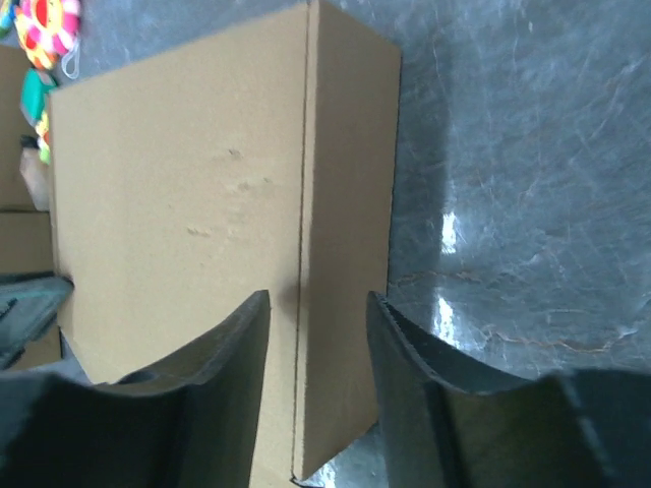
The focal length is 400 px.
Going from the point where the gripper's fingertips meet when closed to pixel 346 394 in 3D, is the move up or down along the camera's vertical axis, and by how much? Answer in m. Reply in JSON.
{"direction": "down", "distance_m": 0.044}

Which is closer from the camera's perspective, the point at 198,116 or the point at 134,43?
the point at 198,116

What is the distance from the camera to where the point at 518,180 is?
156 millimetres

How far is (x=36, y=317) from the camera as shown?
0.285 meters

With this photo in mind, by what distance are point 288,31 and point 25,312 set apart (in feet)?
0.901

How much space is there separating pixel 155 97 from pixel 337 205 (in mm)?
117

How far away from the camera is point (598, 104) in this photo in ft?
0.452

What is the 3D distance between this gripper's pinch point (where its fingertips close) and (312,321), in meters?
0.008

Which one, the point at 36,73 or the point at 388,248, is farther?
the point at 36,73

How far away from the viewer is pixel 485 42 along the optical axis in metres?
0.159

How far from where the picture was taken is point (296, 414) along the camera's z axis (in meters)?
0.154

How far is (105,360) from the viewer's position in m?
0.265

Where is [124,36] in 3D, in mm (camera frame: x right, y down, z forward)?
(-169, -177, 333)

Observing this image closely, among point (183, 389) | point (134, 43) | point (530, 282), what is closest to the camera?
point (183, 389)

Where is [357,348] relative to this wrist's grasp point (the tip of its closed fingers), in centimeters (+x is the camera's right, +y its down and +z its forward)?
(1.7, 2.5, 2.7)

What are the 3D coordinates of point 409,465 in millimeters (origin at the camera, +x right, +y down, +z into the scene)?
(16, 41, 74)

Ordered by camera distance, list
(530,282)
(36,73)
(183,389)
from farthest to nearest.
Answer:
(36,73)
(530,282)
(183,389)

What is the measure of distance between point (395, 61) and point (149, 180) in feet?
0.450

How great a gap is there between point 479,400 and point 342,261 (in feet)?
0.389

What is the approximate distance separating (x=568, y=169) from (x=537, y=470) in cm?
13.8

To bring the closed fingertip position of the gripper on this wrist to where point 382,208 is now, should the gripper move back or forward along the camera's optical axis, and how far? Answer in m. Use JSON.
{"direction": "forward", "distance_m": 0.032}

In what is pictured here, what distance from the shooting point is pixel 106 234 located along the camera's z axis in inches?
9.75

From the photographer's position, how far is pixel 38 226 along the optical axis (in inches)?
18.16

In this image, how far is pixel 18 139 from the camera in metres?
0.447

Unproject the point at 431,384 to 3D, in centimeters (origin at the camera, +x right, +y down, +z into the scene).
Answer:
(1.8, 2.3, 6.7)

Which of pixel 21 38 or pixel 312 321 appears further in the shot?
pixel 21 38
